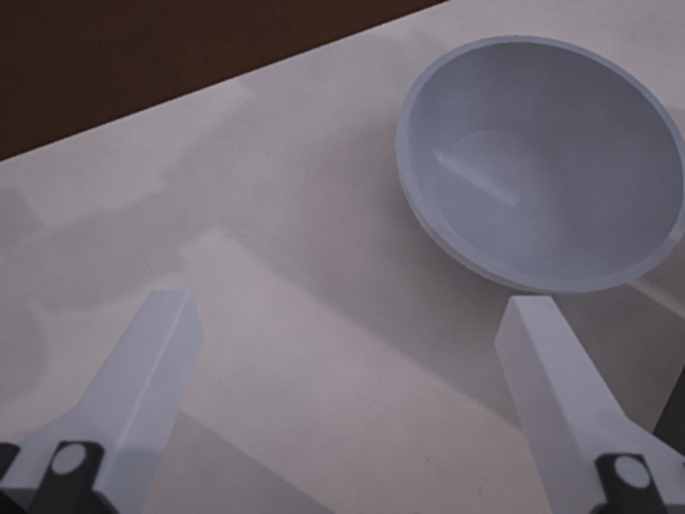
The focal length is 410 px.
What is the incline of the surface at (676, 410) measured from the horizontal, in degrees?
90

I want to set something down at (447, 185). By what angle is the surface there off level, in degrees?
0

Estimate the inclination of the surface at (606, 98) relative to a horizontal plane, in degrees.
69

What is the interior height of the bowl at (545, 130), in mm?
39

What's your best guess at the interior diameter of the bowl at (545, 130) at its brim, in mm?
123

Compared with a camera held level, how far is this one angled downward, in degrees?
70

